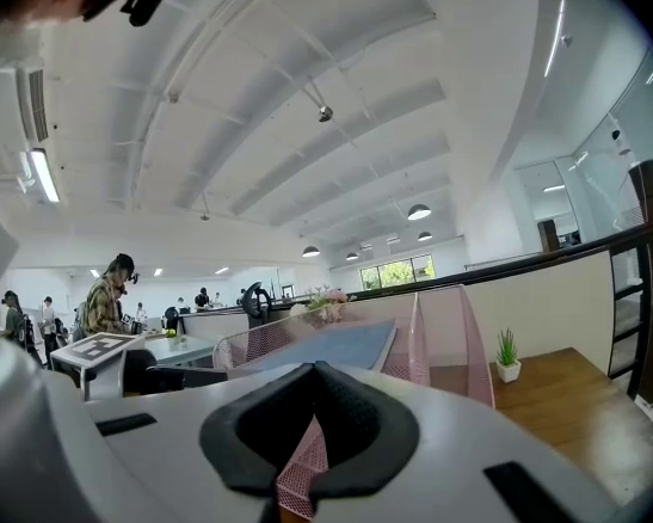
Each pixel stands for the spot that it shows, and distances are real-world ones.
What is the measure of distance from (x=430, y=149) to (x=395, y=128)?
1.17 meters

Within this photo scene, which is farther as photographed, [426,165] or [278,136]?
[426,165]

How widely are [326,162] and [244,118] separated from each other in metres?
1.85

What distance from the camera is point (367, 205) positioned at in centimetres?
514.6

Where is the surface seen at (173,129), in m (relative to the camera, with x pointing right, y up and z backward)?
(-2.181, 1.969, -1.778)

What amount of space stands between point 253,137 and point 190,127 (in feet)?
3.25

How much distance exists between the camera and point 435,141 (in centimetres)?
313.5

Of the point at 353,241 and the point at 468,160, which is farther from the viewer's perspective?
the point at 353,241

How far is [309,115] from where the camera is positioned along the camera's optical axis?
2.41 metres

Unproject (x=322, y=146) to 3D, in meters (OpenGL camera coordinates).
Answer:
(-0.050, 2.215, -3.150)

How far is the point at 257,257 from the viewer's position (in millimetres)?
5024

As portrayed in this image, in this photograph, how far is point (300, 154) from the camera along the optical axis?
3.23 m

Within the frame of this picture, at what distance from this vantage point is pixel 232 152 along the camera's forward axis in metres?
2.50

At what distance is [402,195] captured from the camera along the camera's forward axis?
4785 millimetres

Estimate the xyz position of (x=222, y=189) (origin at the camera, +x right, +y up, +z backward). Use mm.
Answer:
(-2302, 1648, -3543)

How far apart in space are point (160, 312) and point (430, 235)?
323.33 inches

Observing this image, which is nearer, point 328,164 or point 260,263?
point 328,164

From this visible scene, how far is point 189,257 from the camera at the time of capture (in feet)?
12.65

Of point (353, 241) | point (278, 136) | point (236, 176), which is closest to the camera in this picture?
point (278, 136)

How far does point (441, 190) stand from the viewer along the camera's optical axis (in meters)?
4.60

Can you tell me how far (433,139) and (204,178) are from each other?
469.9cm

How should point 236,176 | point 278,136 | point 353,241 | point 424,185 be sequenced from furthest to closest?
point 353,241 → point 424,185 → point 236,176 → point 278,136

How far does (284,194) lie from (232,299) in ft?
10.88
